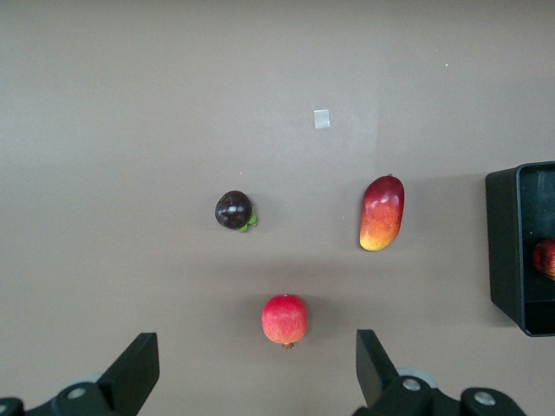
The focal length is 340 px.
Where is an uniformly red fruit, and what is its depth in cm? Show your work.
Pixel: (284, 312)
Endpoints: (284, 295), (284, 346)
Apparent size = 346 − 295 = 51 px
True size ≈ 8.0 cm
Distance = focal length × true size ÷ apparent size = 340 × 8.0 ÷ 51 = 53.3 cm
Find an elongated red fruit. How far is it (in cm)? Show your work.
Pixel: (384, 195)
Endpoints: (379, 249), (385, 176)
Apparent size = √((385 − 379)² + (249 − 176)²) = 73 px
True size ≈ 11.5 cm
Distance = focal length × true size ÷ apparent size = 340 × 11.5 ÷ 73 = 53.6 cm
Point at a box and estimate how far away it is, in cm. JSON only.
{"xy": [529, 184], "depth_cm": 54.0}
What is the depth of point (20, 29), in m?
0.59
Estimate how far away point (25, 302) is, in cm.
63.2
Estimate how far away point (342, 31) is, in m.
0.55
